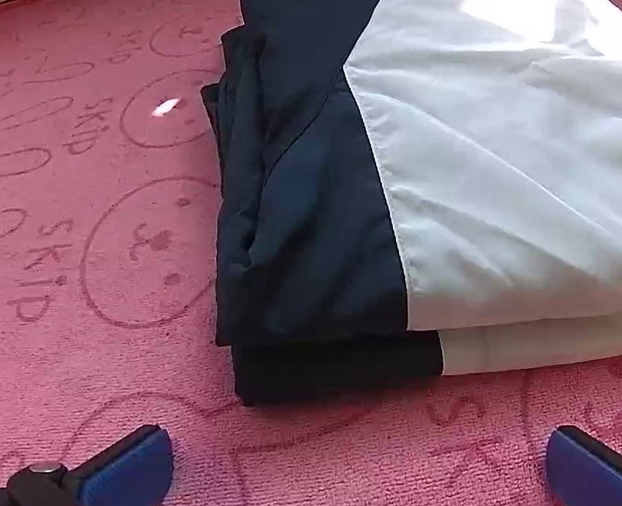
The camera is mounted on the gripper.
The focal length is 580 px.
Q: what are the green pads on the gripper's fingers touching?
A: the pads are blue, not green, and they aren't gripping anything
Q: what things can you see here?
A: a folded dark and white piece of clothing or fabric, a pink patterned cloth under it, and two gripper fingertips.
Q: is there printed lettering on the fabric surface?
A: yes, there is
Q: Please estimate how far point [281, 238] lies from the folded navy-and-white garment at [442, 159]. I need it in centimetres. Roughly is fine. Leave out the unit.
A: 5
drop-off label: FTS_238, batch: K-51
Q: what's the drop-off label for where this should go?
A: FTS_238
